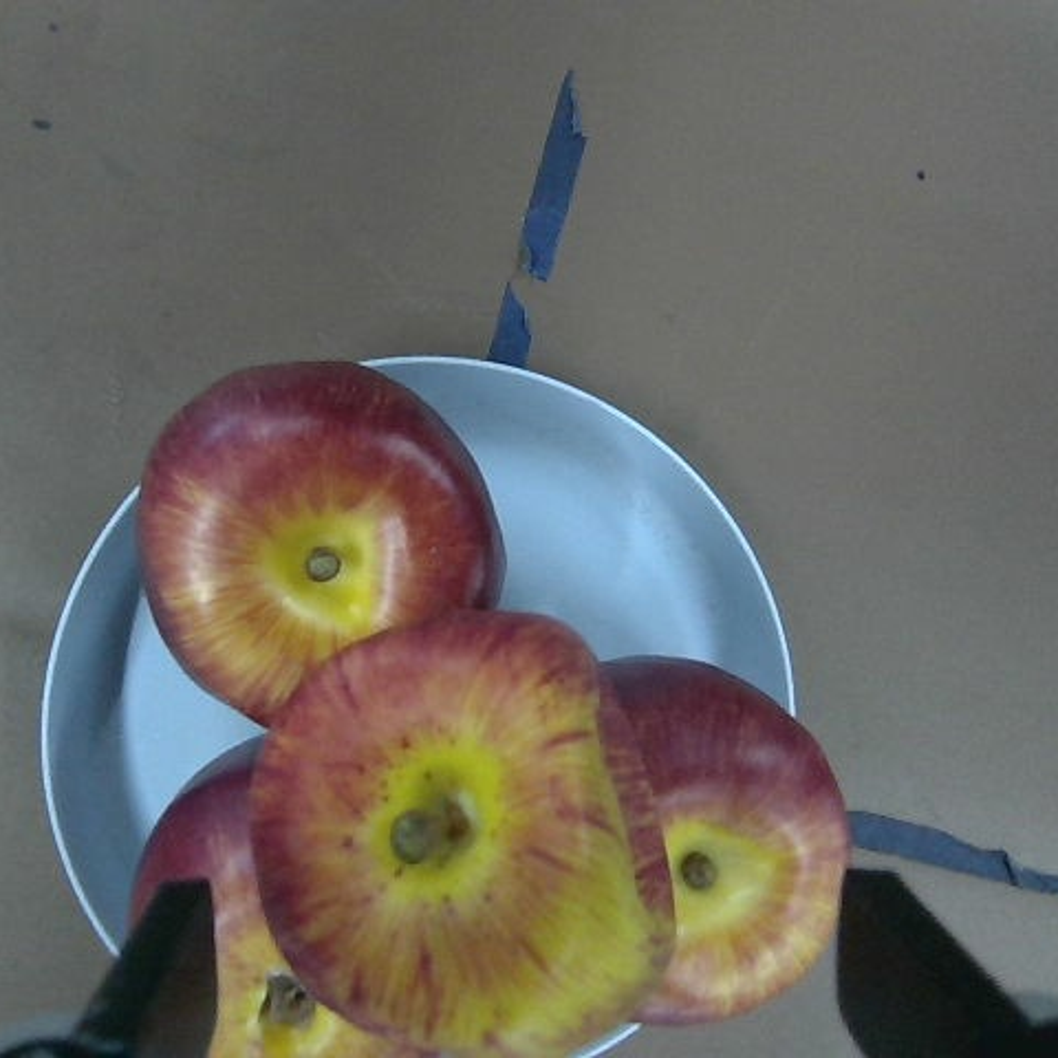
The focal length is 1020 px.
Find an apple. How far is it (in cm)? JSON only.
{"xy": [316, 512], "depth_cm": 19.2}
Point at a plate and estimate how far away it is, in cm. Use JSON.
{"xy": [624, 549], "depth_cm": 26.4}
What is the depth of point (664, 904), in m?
0.135
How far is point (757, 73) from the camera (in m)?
0.265
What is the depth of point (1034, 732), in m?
0.281
